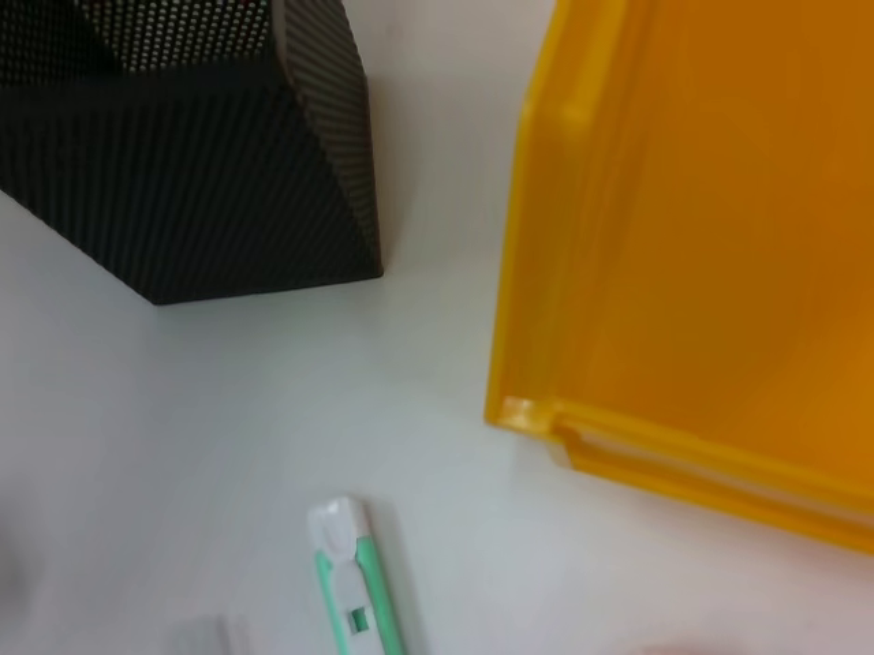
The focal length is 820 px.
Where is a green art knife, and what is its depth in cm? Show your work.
Position in the image: (358, 588)
Endpoints: (322, 587), (384, 572)
Span in the image = √((384 − 322)² + (587 − 572)²) = 64 px
Real span ≈ 1.6 cm
Depth = focal length × real span / span in the image = 820 × 1.6 / 64 = 20.5 cm
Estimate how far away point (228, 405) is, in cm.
24.3
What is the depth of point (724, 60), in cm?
25.7
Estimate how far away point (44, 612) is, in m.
0.230
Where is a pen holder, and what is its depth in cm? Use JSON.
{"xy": [193, 164], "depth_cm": 18.3}
